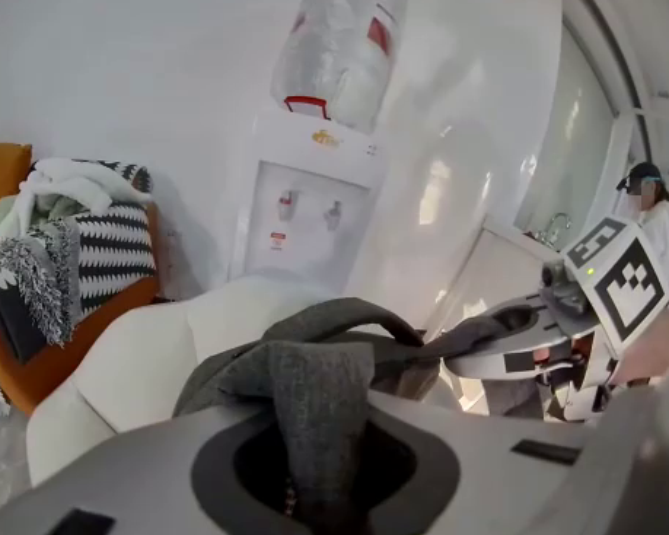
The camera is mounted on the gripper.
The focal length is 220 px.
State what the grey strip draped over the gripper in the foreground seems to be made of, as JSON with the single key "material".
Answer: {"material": "fabric"}
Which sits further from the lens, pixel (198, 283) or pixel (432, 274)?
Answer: pixel (432, 274)
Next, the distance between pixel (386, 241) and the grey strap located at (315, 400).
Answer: 85.7 centimetres
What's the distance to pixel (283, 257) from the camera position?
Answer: 50.9 centimetres
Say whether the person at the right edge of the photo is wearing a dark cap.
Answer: Yes, the person is wearing a dark cap.
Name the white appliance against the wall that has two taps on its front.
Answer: a water dispenser
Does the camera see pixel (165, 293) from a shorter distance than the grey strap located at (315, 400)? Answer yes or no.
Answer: no
